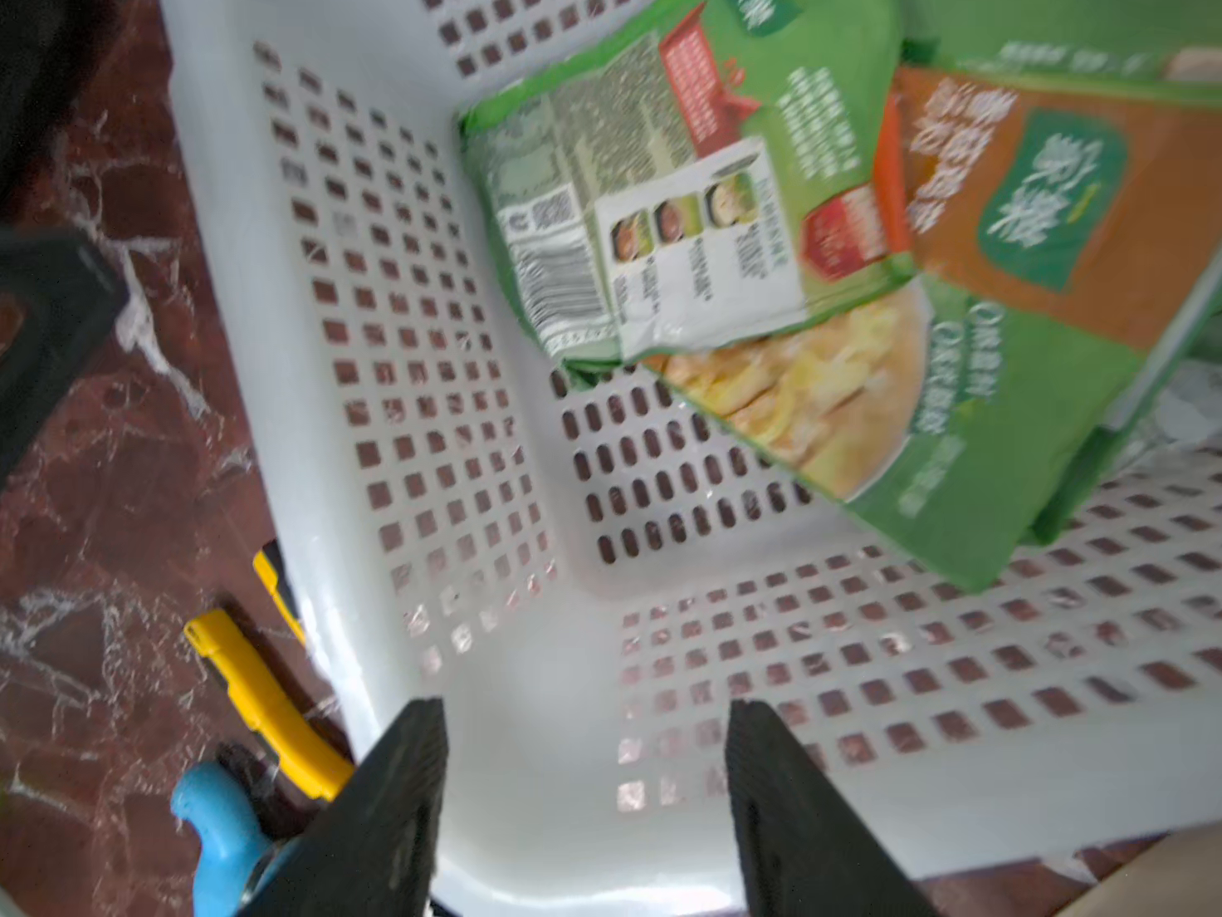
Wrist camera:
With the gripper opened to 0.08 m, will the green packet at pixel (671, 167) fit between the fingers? no
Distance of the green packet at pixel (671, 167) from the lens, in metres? around 0.197 m
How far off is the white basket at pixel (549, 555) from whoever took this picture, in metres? around 0.207 m
